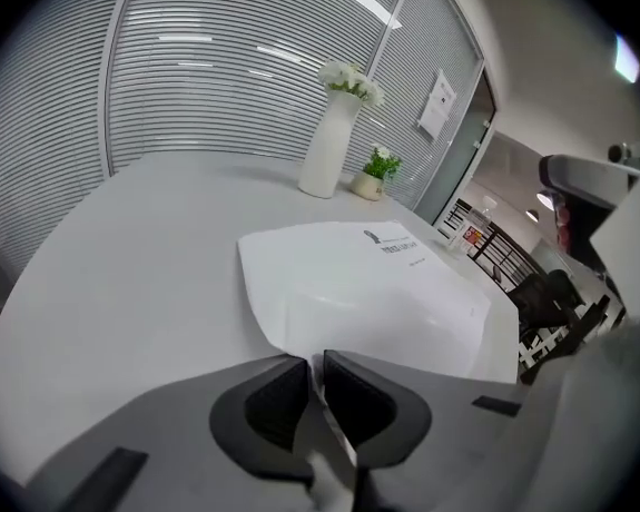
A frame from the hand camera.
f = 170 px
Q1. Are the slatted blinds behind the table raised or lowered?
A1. The blinds are lowered.

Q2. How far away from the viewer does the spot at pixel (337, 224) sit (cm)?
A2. Roughly 28.0 centimetres.

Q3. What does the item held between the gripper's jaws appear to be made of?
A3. It appears to be made of paper.

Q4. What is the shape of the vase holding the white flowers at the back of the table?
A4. The vase is tall and slender.

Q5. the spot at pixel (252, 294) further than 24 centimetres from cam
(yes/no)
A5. no

